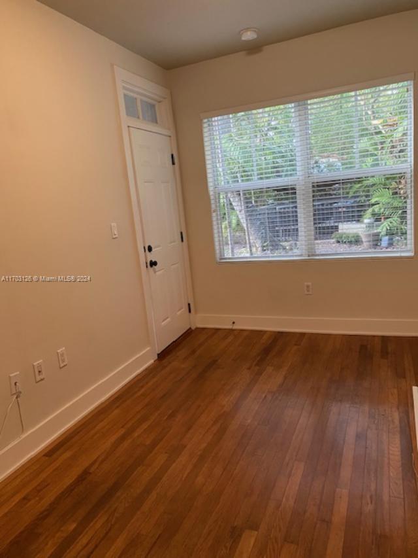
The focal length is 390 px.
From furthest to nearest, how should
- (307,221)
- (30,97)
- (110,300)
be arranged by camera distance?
(307,221) → (110,300) → (30,97)

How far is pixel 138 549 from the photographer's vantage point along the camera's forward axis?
1598 mm

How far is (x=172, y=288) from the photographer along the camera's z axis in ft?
13.0

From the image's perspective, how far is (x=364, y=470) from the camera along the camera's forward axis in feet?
6.35

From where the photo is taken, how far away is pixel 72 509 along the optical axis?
186cm

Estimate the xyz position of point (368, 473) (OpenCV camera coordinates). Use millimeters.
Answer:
(786, 959, 1910)

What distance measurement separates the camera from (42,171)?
2.43 meters

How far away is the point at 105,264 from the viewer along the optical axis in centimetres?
298

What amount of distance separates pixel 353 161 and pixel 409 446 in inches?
94.5

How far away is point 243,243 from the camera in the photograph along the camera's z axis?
4012mm

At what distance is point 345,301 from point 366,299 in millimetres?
187

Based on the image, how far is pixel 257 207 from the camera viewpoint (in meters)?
3.88

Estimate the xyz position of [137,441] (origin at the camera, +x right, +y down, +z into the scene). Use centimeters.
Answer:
(-44, 99, 236)

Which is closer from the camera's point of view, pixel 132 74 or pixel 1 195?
pixel 1 195

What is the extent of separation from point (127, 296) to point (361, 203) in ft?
7.32

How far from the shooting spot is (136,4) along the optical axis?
2553 millimetres

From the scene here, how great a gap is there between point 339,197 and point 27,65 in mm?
2658

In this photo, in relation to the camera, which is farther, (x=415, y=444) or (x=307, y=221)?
(x=307, y=221)

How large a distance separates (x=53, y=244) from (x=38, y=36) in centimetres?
129

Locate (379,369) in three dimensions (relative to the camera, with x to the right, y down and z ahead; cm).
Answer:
(130, 69, 294)

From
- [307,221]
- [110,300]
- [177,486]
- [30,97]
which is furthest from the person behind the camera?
[307,221]

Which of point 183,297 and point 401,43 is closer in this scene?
point 401,43

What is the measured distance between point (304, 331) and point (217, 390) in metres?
1.39
